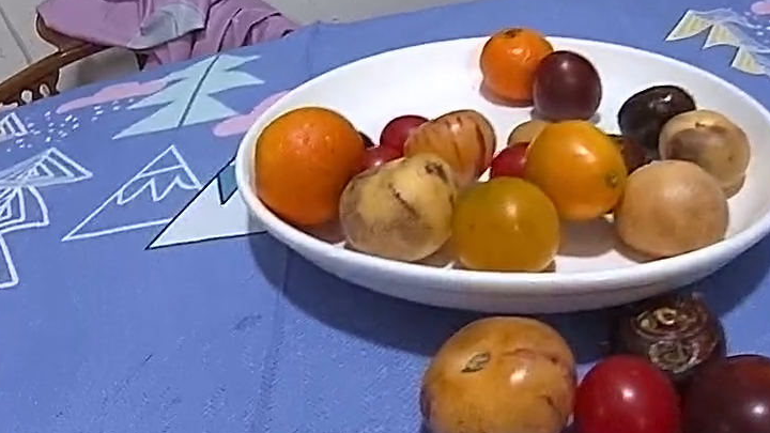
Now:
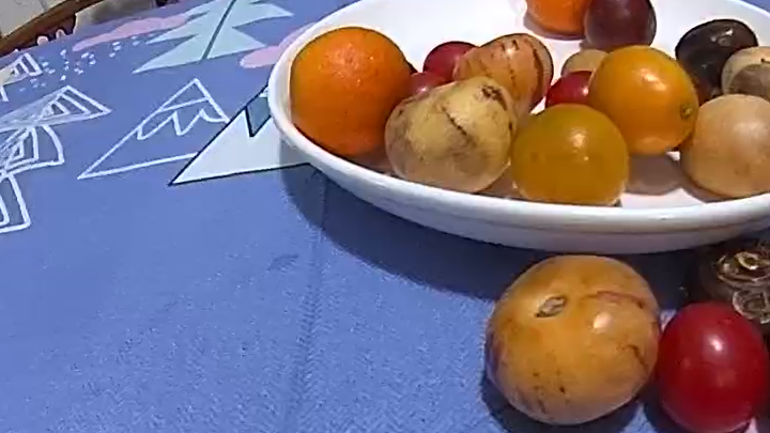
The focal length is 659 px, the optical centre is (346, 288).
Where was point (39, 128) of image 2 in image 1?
[25, 190]
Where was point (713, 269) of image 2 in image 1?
[633, 325]
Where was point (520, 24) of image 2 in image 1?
[474, 93]
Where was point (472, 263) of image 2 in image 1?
[415, 323]
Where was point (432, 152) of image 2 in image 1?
[380, 224]
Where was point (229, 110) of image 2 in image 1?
[202, 177]
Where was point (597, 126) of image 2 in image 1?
[529, 198]
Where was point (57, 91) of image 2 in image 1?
[42, 153]
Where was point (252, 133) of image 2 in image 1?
[223, 200]
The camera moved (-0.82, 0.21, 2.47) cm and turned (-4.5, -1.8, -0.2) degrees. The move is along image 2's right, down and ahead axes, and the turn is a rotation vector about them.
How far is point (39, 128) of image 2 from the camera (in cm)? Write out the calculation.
Match in image 1: (25, 190)
Lens distortion: too large to triangulate
Estimated depth ~ 37.5 cm
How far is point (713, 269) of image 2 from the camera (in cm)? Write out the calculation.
Match in image 1: (633, 325)
Lens distortion: too large to triangulate
Estimated depth ~ 16.7 cm
